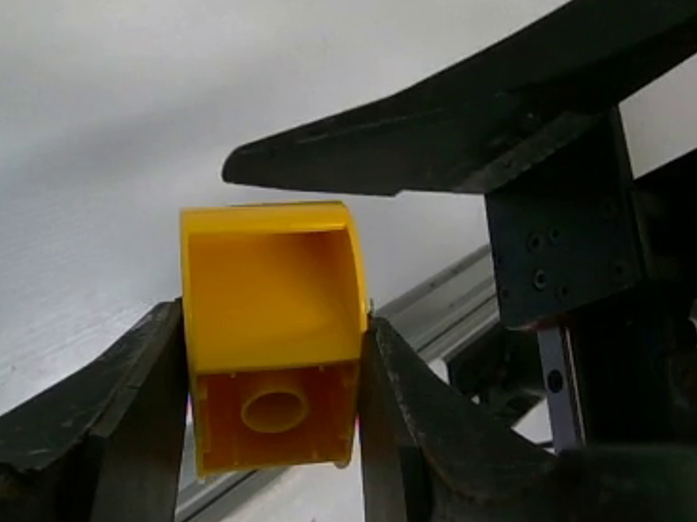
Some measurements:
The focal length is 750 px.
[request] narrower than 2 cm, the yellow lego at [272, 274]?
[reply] no
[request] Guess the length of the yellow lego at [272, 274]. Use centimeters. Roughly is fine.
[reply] Around 5 cm long.
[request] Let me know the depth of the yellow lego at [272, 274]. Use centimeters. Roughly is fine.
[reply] It's roughly 14 cm from the lens.
